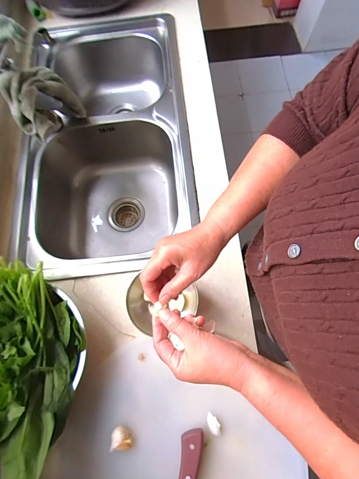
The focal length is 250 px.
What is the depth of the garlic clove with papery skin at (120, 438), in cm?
41.1
